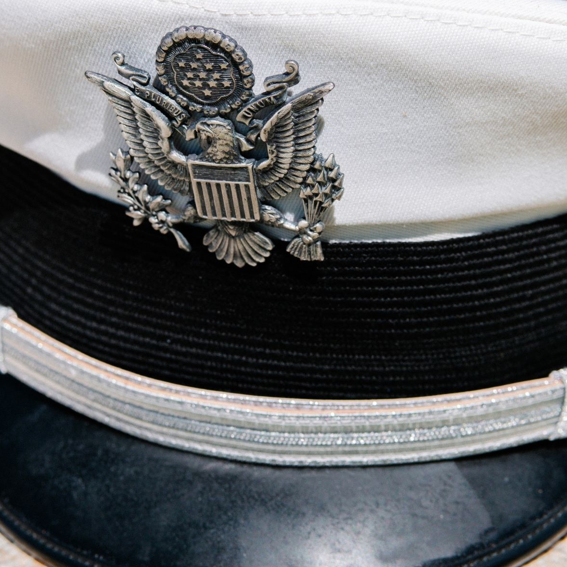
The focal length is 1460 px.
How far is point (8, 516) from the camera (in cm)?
42.5
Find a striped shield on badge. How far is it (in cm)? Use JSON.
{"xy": [225, 191], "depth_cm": 36.7}
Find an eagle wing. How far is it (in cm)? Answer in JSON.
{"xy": [289, 143], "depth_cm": 35.6}
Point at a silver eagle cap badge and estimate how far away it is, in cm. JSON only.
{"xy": [220, 146], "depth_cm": 35.9}
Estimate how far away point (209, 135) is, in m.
0.357
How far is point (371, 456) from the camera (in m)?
0.402
